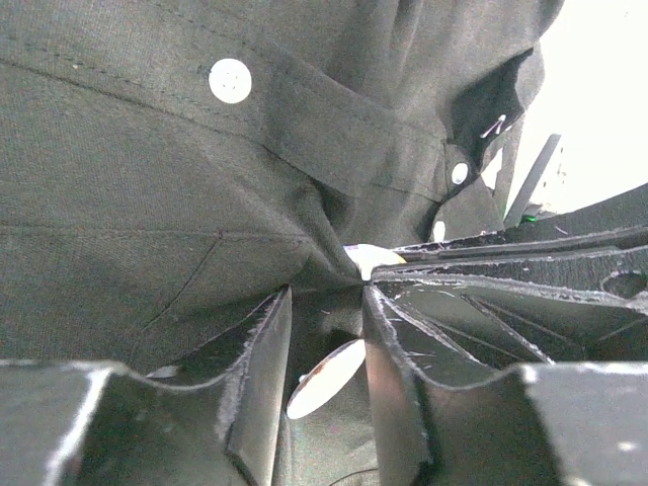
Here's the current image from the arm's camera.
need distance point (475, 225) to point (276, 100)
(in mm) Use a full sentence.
The distance of point (475, 225) from point (276, 100) is about 156 mm.

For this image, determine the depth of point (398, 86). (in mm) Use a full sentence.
The picture puts point (398, 86) at a depth of 159 mm.

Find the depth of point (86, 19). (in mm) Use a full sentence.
The distance from the camera to point (86, 19) is 80 mm.

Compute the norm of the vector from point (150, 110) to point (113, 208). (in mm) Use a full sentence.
distance from point (150, 110) to point (113, 208) is roughly 25 mm

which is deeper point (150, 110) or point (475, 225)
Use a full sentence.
Checking point (150, 110) against point (475, 225), the farther from the camera turns out to be point (475, 225).

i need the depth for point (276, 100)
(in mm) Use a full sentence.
Point (276, 100) sits 113 mm from the camera.

